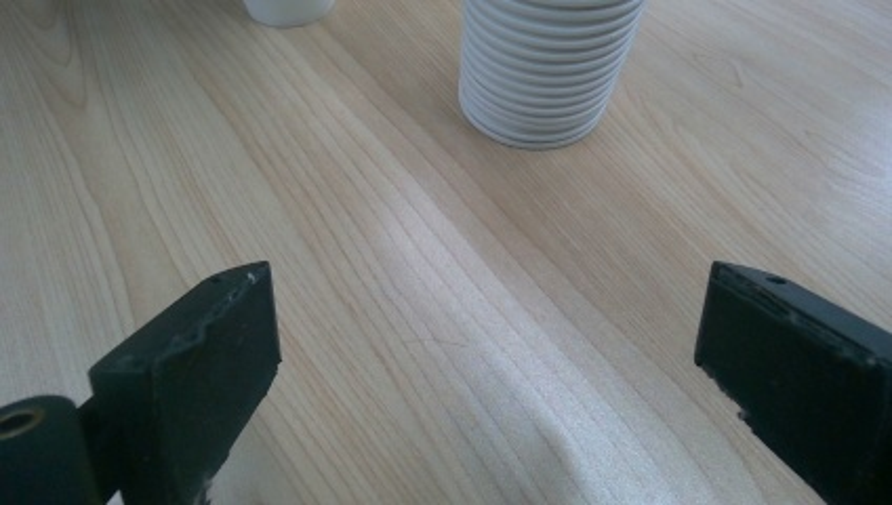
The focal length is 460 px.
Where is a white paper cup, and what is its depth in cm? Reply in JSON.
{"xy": [545, 47], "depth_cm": 16.7}
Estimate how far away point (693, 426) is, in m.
0.15
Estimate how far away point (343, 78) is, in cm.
23.7
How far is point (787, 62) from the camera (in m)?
0.24
